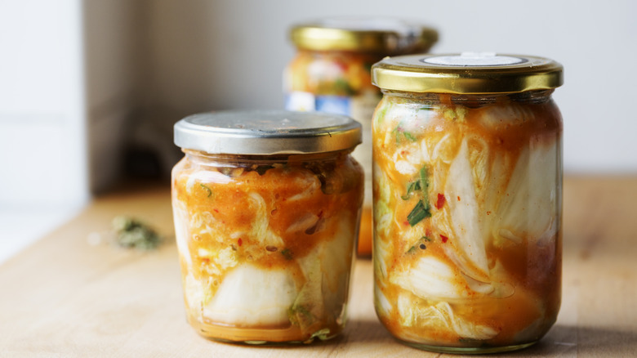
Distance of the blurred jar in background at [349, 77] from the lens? Roughly 726 millimeters
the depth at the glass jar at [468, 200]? Roughly 563 millimeters
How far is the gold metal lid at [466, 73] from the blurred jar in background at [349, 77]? Roughly 181 millimeters
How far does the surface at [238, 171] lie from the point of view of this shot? Roughly 577 millimeters
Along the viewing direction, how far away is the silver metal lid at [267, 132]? Roughly 570 millimeters
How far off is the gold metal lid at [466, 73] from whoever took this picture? Roughly 551 millimeters
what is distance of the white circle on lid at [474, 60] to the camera Roughly 589 millimeters
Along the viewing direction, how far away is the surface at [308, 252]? Roughly 584 millimeters
